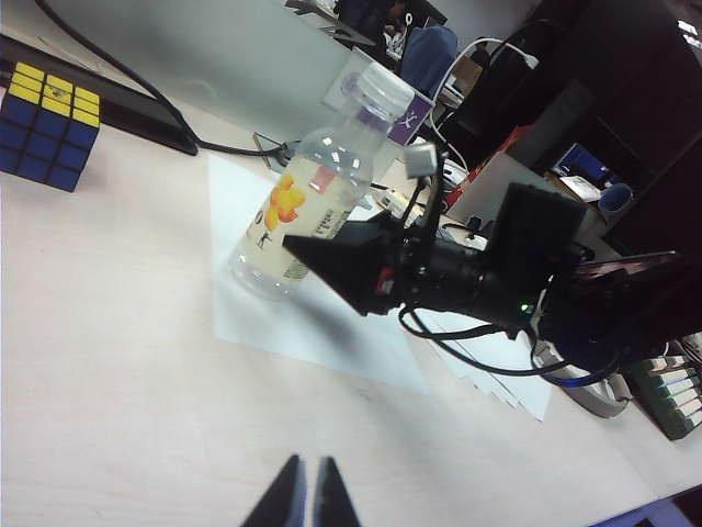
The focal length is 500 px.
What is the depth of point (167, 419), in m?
0.276
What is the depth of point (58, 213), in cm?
35.0
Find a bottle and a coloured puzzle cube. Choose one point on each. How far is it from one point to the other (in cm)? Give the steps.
Bottle: pixel (327, 176), depth ≈ 36.7 cm
Coloured puzzle cube: pixel (49, 115), depth ≈ 33.6 cm
Gap in the image plane ≈ 18.8 cm
Depth gap = 36.7 − 33.6 = 3.1 cm
Straight-line distance = √(gap in the image plane² + depth gap²) = √(18.8² + 3.1²) = 19.1 cm
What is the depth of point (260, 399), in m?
0.330
